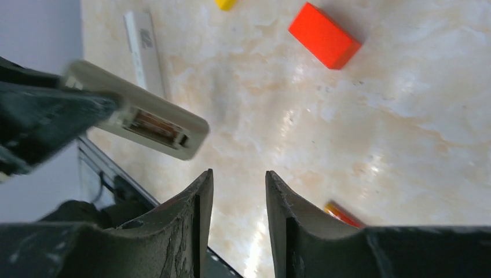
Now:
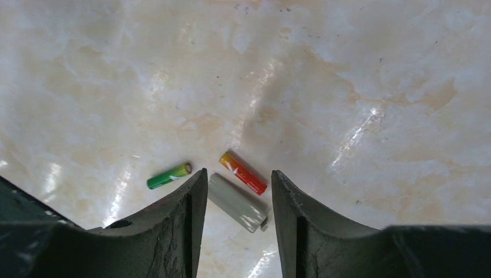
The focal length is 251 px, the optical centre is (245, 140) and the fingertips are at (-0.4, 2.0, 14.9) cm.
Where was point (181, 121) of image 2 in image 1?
[290, 178]
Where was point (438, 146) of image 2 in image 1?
out of view
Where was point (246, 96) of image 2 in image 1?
[338, 154]
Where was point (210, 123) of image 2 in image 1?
[312, 178]
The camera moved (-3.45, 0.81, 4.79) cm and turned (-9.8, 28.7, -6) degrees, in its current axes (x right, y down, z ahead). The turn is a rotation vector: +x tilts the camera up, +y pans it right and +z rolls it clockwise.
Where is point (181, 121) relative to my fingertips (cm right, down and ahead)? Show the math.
Same point in image 1: (290, 178)
Lens distortion: small
With the camera's turn undone = (290, 178) rotated by (9.8, -28.7, 6) degrees = (159, 132)
Parallax in x = 159 - 181 = -22 px
Pixels from centre = 159 - 245 = -86 px
Depth = (focal length × move right - pixels from centre × move ahead) / parallax = (251 × (-3.45) - (-86) × 4.79) / (-22) = (-865.95 - (-411.94)) / (-22) = -454.01 / (-22) = 20.6 cm
Right of the camera = (x - centre x) × depth / focal length = (181 - 245) × 20.6 / 251 = -5.3 cm
Down from the camera = (y - centre y) × depth / focal length = (121 - 140) × 20.6 / 251 = -1.6 cm
From the fingertips = (right, down, depth) - fingertips = (-5.3, -1.6, 20.6) - (-0.4, 2.0, 14.9) = (-4.9, -3.6, 5.7) cm
Between the fingers? no
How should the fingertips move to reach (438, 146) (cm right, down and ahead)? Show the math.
Same point in image 1: out of view, so can't triangulate
Depth ≈ 16.8 cm
Right of the camera ≈ 13.1 cm
Down from the camera ≈ 0.4 cm
From the fingertips = (right, down, depth) - fingertips = (13.1, 0.4, 16.8) - (-0.4, 2.0, 14.9) = (13.5, -1.6, 1.9) cm
Between the fingers? no
